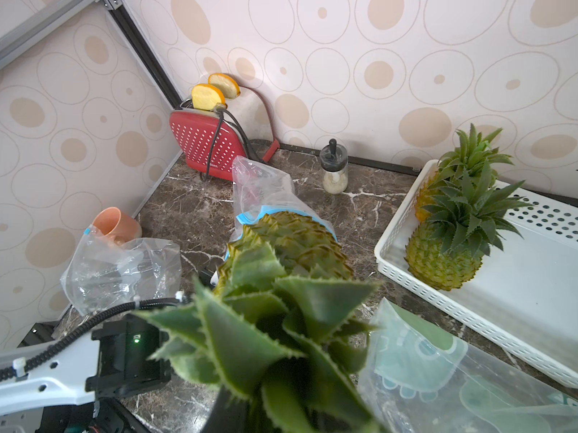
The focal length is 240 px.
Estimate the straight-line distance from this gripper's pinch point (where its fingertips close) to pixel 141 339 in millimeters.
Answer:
271

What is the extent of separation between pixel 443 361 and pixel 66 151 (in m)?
0.940

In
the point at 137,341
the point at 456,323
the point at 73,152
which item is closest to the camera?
the point at 137,341

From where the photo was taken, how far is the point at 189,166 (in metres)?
0.789

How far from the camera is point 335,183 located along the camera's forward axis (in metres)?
0.615

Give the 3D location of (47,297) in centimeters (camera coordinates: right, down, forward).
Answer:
(-66.9, 21.0, 64.5)

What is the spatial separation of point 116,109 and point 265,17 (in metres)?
0.498

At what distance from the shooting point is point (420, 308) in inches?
19.02

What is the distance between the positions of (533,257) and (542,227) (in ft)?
0.196

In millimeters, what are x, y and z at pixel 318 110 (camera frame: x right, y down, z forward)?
(77, -262, 648)

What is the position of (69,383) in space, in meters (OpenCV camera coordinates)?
(-0.220, 0.156, 0.234)

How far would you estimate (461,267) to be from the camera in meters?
0.394

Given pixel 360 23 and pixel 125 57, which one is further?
pixel 125 57

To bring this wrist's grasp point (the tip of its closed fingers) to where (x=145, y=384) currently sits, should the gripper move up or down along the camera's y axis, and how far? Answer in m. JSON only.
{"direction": "down", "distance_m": 0.131}

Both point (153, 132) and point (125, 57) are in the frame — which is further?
point (153, 132)

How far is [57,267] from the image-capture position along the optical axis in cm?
65.1

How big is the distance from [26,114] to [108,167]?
8.08 inches

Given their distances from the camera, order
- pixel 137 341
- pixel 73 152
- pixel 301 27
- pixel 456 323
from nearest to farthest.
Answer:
pixel 137 341 < pixel 456 323 < pixel 301 27 < pixel 73 152

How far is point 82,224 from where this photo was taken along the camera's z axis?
681mm

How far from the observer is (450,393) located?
41.5cm

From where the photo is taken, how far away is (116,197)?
74.7 cm

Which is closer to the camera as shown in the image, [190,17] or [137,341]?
[137,341]

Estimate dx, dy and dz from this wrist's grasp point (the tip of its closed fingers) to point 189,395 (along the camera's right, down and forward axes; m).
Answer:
(-0.200, 0.288, 0.391)

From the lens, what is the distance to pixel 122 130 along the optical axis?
716 millimetres

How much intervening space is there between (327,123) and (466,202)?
0.432m

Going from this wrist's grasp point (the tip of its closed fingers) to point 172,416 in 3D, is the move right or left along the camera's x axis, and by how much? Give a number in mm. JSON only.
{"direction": "left", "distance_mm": 230}

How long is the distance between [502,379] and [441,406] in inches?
4.14
